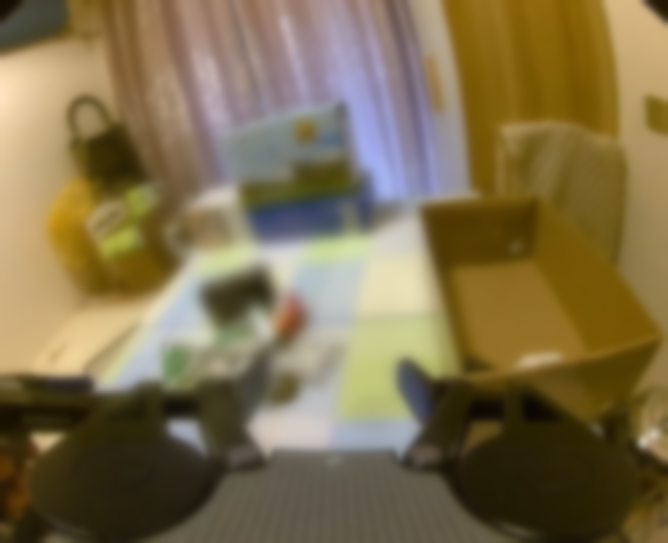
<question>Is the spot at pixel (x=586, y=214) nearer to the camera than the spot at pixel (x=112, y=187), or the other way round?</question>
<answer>spot at pixel (x=586, y=214)</answer>
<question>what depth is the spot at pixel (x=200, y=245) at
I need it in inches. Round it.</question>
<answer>32</answer>
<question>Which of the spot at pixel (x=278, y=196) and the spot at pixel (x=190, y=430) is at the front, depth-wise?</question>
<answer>spot at pixel (x=190, y=430)</answer>
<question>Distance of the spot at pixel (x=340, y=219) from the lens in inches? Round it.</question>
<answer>27</answer>
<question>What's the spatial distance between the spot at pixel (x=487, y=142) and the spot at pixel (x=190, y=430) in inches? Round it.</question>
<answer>34</answer>
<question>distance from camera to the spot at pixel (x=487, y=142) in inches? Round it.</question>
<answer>26</answer>
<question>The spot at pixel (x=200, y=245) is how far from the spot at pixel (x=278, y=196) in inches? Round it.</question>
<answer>11</answer>
